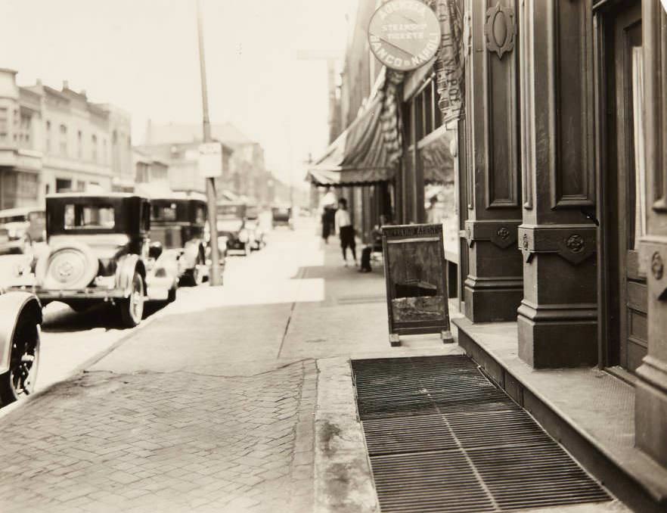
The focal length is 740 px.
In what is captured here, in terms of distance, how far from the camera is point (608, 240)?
16.5 feet

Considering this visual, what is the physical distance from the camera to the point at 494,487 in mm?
3936

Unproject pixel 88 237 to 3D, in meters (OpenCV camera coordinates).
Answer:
(-3.87, -0.31, 11.73)

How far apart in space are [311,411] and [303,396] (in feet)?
1.70

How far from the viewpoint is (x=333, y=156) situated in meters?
16.7

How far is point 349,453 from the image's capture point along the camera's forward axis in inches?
179

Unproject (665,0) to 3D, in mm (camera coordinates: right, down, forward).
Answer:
(1322, -1020, 2953)

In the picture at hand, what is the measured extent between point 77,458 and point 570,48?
4.53 m

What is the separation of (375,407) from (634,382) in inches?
72.1

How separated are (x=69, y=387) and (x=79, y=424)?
132 centimetres

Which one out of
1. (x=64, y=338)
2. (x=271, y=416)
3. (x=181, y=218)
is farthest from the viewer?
(x=181, y=218)

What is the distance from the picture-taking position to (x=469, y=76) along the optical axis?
8.00 metres

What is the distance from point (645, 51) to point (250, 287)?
41.7 feet

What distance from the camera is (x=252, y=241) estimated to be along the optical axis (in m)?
31.4

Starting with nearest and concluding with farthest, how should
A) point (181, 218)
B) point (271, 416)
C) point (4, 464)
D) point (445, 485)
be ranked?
point (445, 485), point (4, 464), point (271, 416), point (181, 218)

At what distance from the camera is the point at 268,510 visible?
12.7 feet

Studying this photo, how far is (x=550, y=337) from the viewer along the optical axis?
5457 mm

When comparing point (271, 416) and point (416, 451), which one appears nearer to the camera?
point (416, 451)

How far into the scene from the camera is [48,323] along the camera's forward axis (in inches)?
448

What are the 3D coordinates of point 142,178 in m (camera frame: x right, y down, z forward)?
(-16.88, -6.92, 65.50)

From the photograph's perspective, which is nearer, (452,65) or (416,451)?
(416,451)

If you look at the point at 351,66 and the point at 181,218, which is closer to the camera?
the point at 181,218

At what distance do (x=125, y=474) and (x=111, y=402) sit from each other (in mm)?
1880
